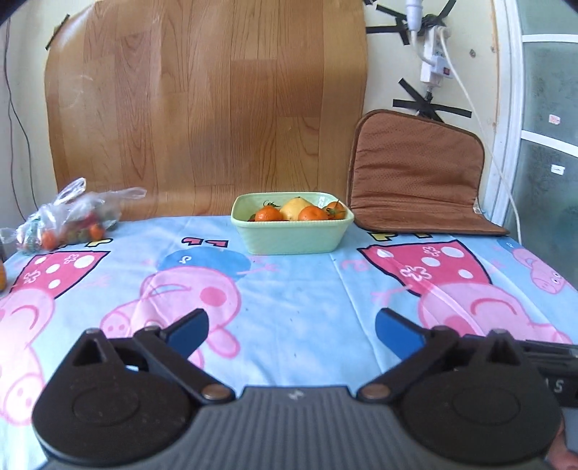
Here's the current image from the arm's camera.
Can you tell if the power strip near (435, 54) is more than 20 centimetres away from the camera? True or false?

True

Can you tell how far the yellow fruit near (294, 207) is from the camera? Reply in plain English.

I'd estimate 39.5 centimetres.

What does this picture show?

A black gripper faces a cloth-covered table holding a container of round orange and yellow produce and a clear plastic bag.

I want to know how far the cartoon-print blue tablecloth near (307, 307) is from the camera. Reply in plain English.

I'd estimate 27.5 centimetres.

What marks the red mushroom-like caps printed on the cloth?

White flower shapes

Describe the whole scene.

A table covered with a light blue cartoon-print cloth stands against a wall, with a pale green container of orange and yellow produce near the back. A wood-grain panel and a brown padded piece lean behind it, and a clear plastic bag with reddish items sits on the left. Black gripper parts fill the bottom of the view, and a power strip hangs at the upper right.

